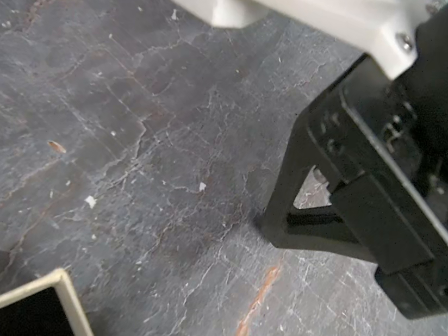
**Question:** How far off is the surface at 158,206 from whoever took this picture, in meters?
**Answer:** 0.169

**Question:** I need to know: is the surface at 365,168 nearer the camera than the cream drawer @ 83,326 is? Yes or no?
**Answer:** yes

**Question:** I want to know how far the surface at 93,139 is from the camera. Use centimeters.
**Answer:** 16.7

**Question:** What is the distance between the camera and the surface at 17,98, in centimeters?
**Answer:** 15.8

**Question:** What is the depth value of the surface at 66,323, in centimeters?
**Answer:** 11.6

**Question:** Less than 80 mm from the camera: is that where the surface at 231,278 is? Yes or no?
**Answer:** no

